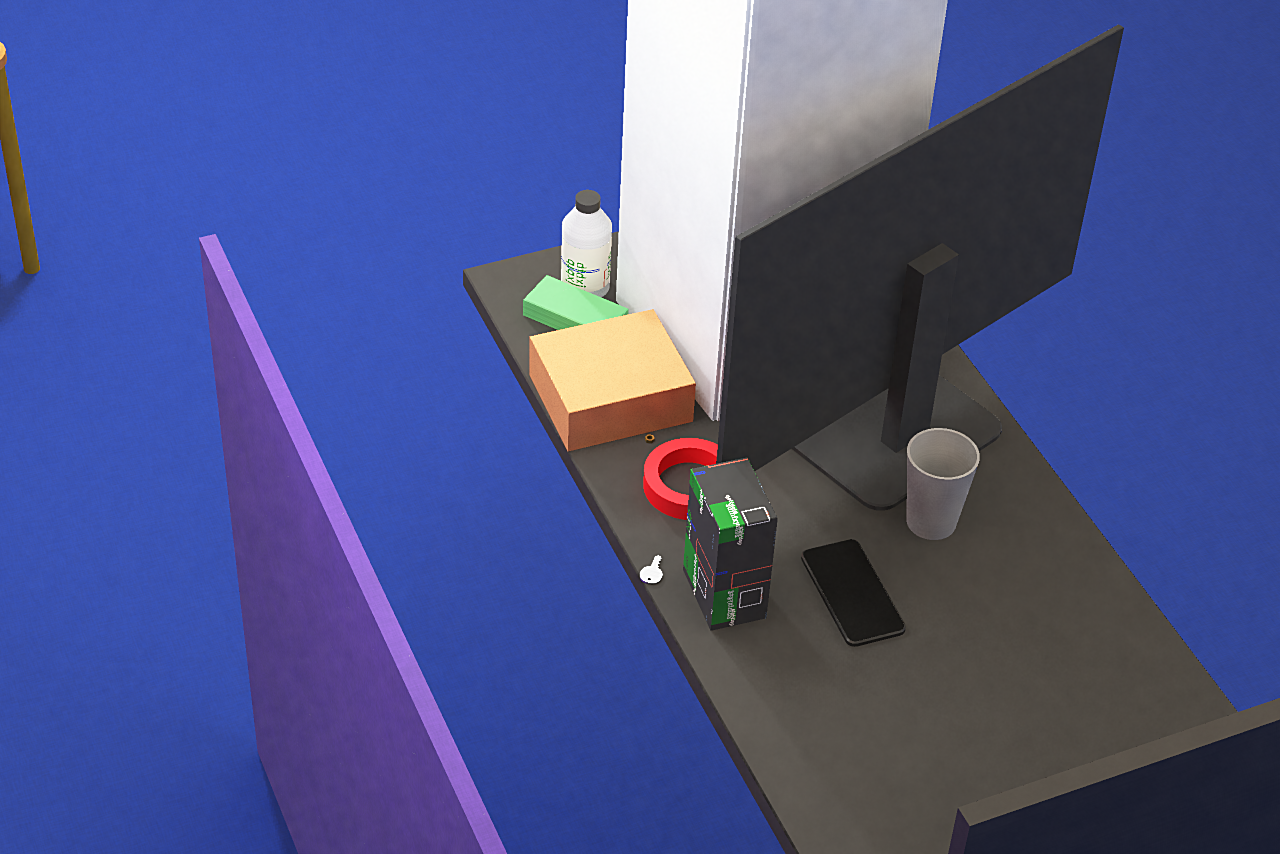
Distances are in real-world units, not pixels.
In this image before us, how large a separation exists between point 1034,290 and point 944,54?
201.7 centimetres

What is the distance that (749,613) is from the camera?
2619 mm

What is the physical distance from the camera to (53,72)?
465.6 cm

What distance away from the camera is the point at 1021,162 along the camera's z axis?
2687mm

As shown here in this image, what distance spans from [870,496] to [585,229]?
48.3 cm

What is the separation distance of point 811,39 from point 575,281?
1.867ft

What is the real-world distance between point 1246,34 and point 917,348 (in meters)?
2.48

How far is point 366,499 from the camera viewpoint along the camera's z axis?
3.88 metres

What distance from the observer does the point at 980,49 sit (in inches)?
190.01

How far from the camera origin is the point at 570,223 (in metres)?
2.93

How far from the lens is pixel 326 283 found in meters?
4.25

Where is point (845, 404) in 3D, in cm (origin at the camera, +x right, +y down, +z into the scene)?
(22.9, -2.5, 272.0)

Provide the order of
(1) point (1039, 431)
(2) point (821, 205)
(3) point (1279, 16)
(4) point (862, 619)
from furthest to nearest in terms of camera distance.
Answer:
(3) point (1279, 16) > (1) point (1039, 431) > (4) point (862, 619) > (2) point (821, 205)

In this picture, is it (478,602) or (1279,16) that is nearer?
(478,602)

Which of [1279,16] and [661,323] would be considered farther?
[1279,16]

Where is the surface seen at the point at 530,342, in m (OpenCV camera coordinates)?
(-0.128, -0.099, 2.855)

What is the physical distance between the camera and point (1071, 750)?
252.1 cm
